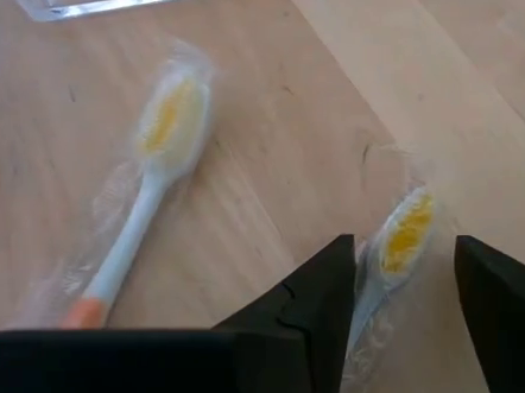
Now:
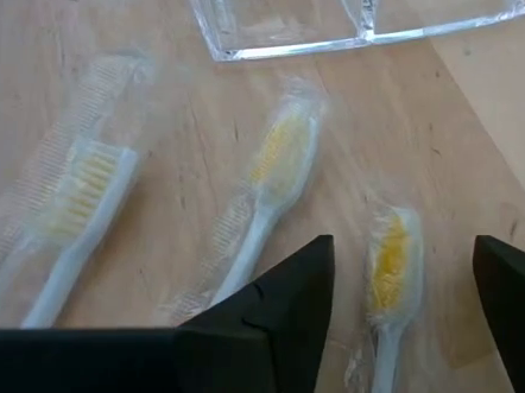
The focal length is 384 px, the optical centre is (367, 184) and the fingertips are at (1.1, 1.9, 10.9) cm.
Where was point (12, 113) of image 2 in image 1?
out of view
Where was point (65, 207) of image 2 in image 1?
out of view
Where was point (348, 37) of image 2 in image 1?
out of view
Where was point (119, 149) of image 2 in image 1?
out of view
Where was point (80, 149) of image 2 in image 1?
out of view
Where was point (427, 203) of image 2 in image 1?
[278, 141]
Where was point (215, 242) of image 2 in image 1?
[94, 213]
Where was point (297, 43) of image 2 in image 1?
out of view
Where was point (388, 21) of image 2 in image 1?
out of view
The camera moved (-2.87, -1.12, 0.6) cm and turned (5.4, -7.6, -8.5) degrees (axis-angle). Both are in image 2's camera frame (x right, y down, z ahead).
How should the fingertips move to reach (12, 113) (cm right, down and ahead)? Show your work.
In image 1: out of view, so can't triangulate
Estimated depth ≈ 12.3 cm
Right of the camera = (x − centre x) × depth / focal length = (12 − 367) × 12.3 / 384 = -11.4 cm
Down from the camera = (y − centre y) × depth / focal length = (113 − 184) × 12.3 / 384 = -2.3 cm
From the fingertips = (right, down, depth) − fingertips = (-11.4, -2.3, 12.3) − (1.1, 1.9, 10.9) = (-12.5, -4.2, 1.4) cm
Is that point where the fingertips would close? no
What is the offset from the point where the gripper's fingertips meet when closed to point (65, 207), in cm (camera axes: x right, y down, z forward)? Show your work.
In image 1: out of view, so can't triangulate
Estimated depth ≈ 10.3 cm
Right of the camera = (x − centre x) × depth / focal length = (65 − 367) × 10.3 / 384 = -8.1 cm
Down from the camera = (y − centre y) × depth / focal length = (207 − 184) × 10.3 / 384 = 0.6 cm
From the fingertips = (right, down, depth) − fingertips = (-8.1, 0.6, 10.3) − (1.1, 1.9, 10.9) = (-9.2, -1.3, -0.6) cm
Is that point where the fingertips would close? no
